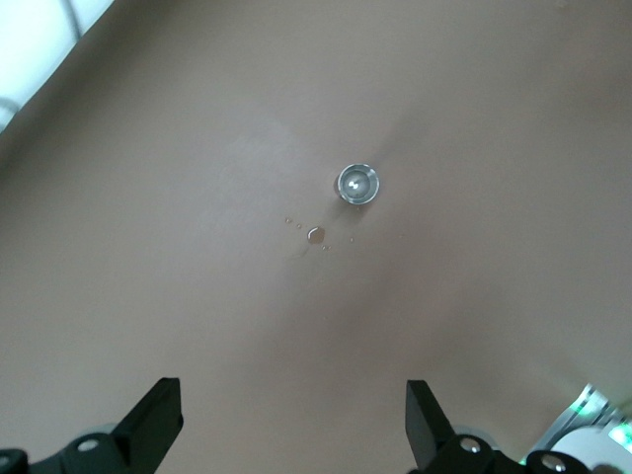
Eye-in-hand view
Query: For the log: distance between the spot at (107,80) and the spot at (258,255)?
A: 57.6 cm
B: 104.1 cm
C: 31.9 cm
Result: C: 31.9 cm
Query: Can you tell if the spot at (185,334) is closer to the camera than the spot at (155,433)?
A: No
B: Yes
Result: A: No
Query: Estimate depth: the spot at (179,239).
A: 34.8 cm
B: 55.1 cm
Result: B: 55.1 cm
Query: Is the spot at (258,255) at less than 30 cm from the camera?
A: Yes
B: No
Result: B: No
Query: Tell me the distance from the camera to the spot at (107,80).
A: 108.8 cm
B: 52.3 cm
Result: B: 52.3 cm
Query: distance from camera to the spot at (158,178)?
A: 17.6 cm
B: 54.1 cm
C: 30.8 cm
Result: B: 54.1 cm
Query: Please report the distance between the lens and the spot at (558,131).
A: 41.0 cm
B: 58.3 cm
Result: B: 58.3 cm
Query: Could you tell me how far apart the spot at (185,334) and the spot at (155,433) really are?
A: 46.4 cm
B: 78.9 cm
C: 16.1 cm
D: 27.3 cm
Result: A: 46.4 cm
